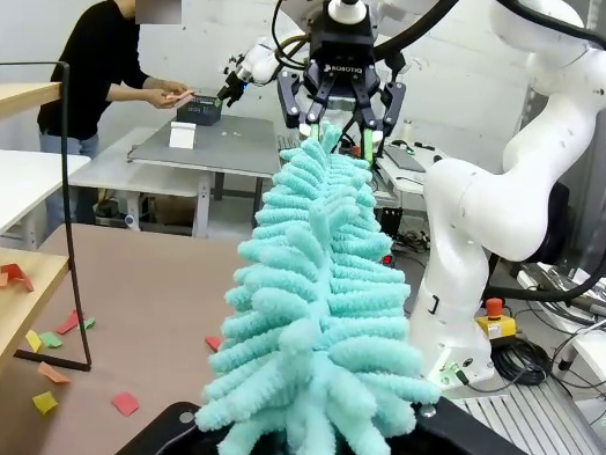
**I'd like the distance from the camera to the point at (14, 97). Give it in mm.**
The camera is 238 mm from the point at (14, 97).

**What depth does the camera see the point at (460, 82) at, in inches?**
It's about 124 in away.

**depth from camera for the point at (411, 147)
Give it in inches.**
It's 96 in away.

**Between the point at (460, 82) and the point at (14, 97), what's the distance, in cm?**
roughly 347 cm

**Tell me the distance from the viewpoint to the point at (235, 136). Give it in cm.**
Somewhere near 206 cm.

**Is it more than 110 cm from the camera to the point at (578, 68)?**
no

